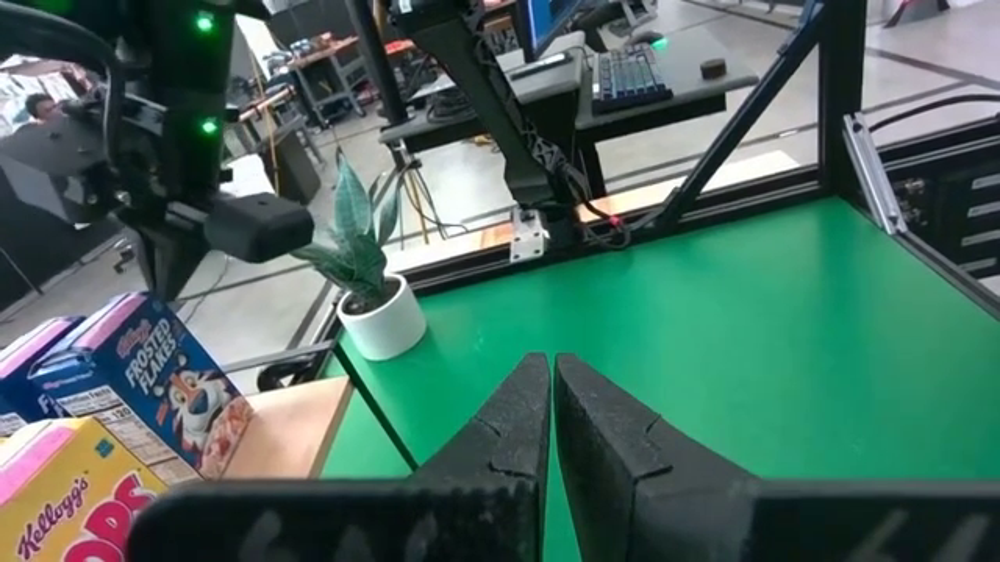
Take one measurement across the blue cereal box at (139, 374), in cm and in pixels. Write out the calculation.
Actual span ≈ 12.5 cm
Opposite edges: (76, 328), (235, 445)
Span in the image = √((235 - 76)² + (445 - 328)²) = 197 px
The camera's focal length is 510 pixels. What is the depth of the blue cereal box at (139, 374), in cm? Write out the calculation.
Distance from the camera = focal length · actual span / span in the image = 510 · 12.5 / 197 = 32.4 cm
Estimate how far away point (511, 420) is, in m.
0.07
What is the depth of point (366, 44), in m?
1.05
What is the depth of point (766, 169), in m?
0.76
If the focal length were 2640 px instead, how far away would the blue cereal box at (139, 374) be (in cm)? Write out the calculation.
Distance from the camera = focal length · actual span / span in the image = 2640 · 12.5 / 197 = 167.5 cm
